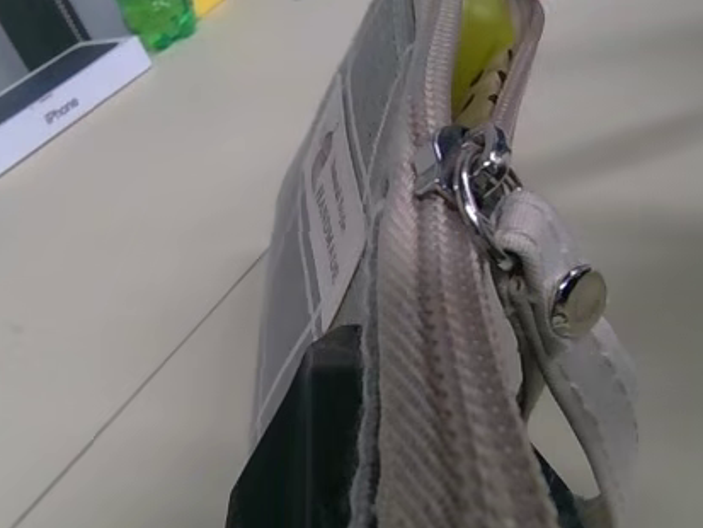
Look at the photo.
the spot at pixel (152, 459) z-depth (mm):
201
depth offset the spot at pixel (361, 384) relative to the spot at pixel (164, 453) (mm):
-135
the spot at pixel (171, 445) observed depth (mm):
204
